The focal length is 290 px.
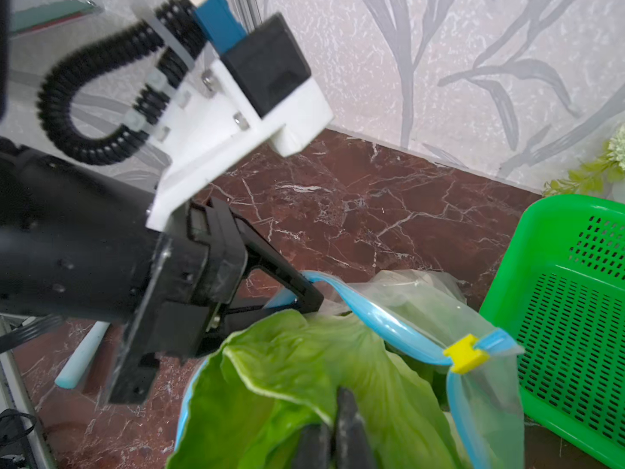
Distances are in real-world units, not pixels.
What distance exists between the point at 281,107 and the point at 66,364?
1.652 ft

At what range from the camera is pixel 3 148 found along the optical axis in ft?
0.360

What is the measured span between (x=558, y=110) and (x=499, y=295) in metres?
0.317

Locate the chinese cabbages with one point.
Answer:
(283, 378)

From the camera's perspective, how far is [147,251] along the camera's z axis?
12.1 centimetres

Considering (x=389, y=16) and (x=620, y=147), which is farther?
(x=389, y=16)

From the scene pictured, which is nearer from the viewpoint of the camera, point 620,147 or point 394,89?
point 620,147

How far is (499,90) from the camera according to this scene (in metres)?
0.450

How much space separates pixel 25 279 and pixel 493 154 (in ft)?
2.030

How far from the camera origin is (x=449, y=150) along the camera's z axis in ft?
1.877

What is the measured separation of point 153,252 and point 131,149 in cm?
4.0

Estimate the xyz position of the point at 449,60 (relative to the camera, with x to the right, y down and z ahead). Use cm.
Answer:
(23.1, -27.2, 47.4)

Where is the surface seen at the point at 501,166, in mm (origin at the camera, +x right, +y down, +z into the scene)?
(354, -119, 519)

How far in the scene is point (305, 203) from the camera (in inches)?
22.46

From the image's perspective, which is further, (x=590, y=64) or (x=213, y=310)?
(x=590, y=64)

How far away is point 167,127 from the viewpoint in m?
0.123

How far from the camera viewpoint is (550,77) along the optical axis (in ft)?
1.307

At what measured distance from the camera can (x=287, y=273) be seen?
6.56 inches
